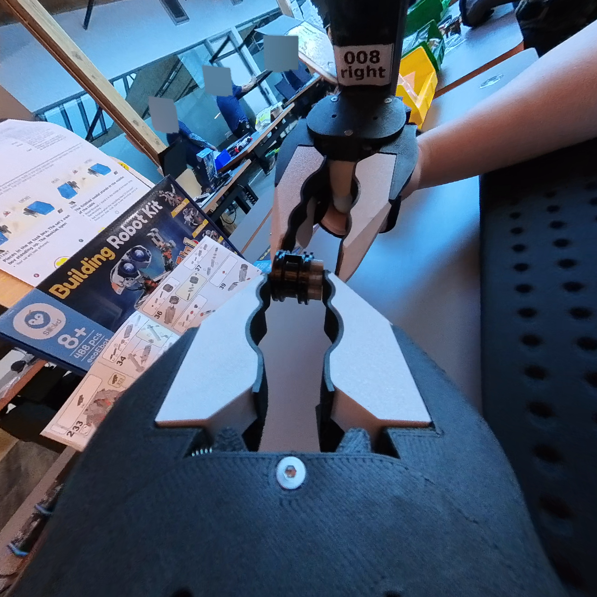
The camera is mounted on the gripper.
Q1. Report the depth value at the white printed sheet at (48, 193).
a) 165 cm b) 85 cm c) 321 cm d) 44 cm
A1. d

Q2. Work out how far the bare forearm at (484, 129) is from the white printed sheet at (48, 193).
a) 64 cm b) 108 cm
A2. a

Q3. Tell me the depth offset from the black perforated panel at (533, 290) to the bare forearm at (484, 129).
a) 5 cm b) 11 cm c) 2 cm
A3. a

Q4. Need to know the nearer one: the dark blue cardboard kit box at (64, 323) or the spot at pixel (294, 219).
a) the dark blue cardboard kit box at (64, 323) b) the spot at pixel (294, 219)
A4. b

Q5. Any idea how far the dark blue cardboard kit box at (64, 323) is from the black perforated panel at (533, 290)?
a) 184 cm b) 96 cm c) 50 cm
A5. c

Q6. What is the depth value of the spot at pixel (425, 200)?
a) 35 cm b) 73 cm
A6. a

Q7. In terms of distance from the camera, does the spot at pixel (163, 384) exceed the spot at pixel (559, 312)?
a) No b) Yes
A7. a

